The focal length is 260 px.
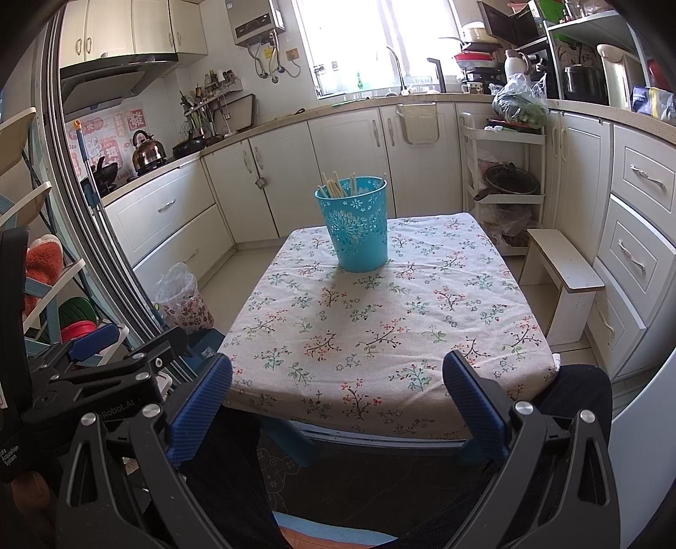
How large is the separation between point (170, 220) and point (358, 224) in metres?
1.24

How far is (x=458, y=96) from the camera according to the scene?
88.6 cm

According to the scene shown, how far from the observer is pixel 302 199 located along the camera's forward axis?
56.27 inches

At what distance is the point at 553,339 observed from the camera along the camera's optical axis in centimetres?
66.3

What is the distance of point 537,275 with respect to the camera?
864 millimetres

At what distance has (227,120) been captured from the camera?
60.51 inches

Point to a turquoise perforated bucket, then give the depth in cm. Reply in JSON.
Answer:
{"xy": [355, 222], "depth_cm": 43.6}

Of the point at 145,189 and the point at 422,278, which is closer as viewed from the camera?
the point at 422,278

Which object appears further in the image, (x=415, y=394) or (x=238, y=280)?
(x=238, y=280)

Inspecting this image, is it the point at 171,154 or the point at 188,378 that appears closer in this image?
the point at 188,378

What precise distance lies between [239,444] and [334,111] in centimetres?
134.2

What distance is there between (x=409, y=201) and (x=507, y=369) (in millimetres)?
1181

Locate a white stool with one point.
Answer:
[562, 283]

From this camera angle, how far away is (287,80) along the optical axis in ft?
4.65

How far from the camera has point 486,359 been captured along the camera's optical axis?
0.28 m

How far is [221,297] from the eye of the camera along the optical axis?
1342 mm

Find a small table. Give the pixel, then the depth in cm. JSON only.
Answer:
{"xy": [380, 338], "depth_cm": 35.9}

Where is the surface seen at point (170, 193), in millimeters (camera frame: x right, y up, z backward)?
(-931, 497, -1167)

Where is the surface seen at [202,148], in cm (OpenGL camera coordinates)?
(-92.7, 91.4, -142.3)

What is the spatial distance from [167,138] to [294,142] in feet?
4.15
